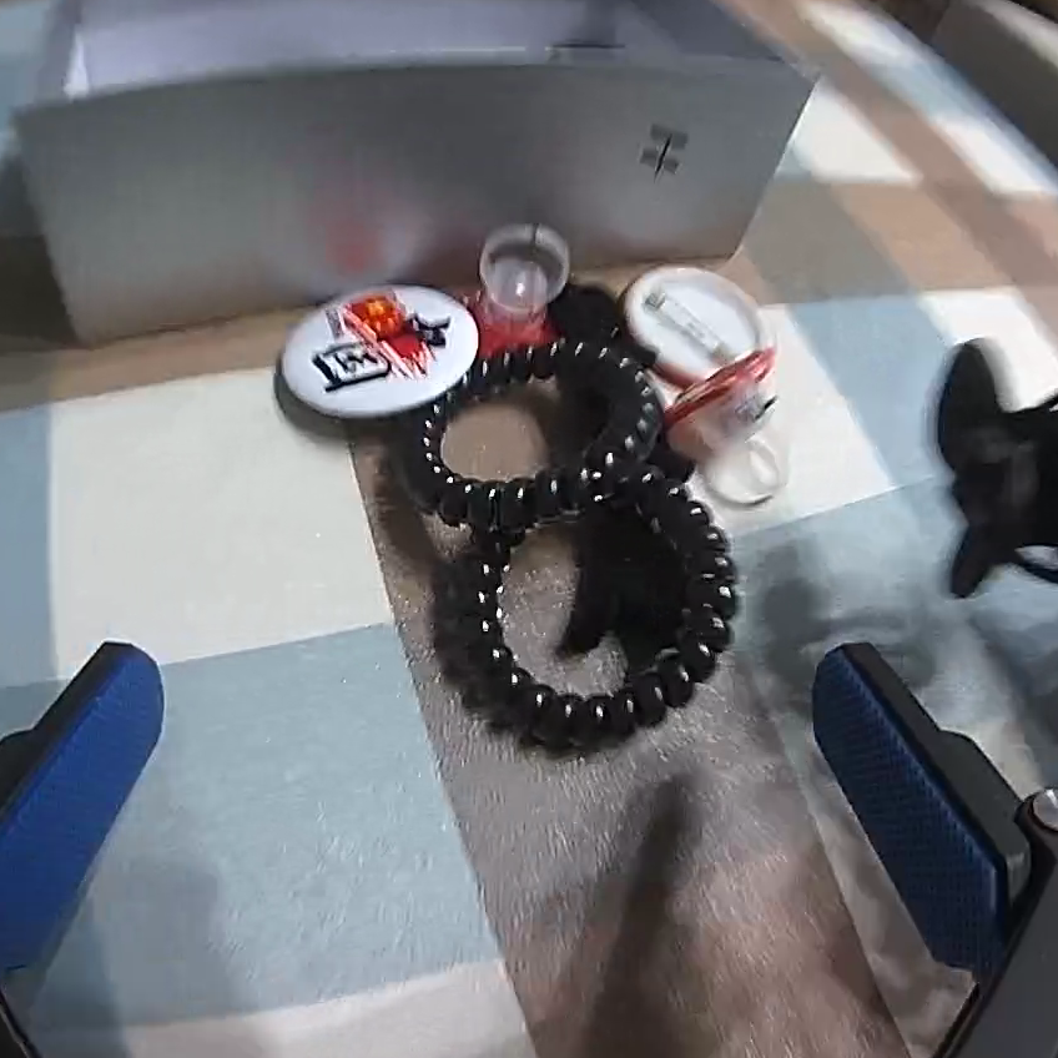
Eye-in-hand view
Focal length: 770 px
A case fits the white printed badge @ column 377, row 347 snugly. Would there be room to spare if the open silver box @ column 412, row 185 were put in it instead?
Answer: no
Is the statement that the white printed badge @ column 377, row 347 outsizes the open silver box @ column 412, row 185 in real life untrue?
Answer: yes
